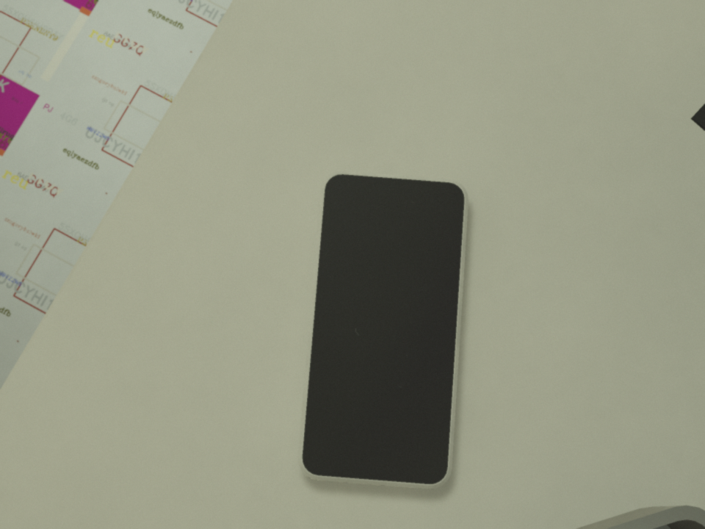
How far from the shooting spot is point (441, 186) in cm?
61.2

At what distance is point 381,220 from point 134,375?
0.136 m

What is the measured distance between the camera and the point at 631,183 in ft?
2.039

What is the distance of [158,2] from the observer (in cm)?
134.4

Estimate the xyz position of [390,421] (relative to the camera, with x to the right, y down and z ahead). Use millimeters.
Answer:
(17, 71, 591)

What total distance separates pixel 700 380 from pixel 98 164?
836 mm

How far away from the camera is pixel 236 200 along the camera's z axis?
0.619 m

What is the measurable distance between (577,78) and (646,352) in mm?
137

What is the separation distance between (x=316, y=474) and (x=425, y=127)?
6.83 inches

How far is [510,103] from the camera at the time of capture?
0.629m

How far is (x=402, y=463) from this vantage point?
1.927ft

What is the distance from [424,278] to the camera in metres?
0.604

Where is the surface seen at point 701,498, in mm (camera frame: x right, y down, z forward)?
(159, 107, 593)

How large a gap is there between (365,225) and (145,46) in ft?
2.579

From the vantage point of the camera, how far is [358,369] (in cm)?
59.6

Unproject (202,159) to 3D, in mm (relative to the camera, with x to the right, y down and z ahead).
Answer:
(-72, -50, 623)

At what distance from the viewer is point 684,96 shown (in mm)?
630

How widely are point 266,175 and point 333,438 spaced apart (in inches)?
5.13
